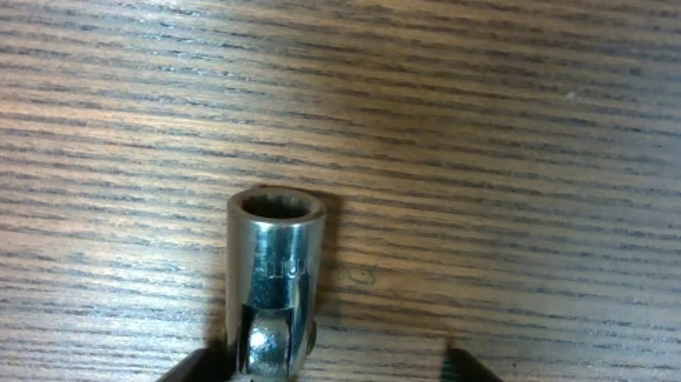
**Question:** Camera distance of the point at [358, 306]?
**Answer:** Approximately 92 millimeters

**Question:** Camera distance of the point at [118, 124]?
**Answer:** Approximately 81 millimeters

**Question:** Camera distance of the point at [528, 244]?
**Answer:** Approximately 88 millimeters

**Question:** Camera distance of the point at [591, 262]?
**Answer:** Approximately 89 millimeters

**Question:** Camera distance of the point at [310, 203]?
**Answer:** Approximately 80 millimeters

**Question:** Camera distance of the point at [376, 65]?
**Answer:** Approximately 78 millimeters

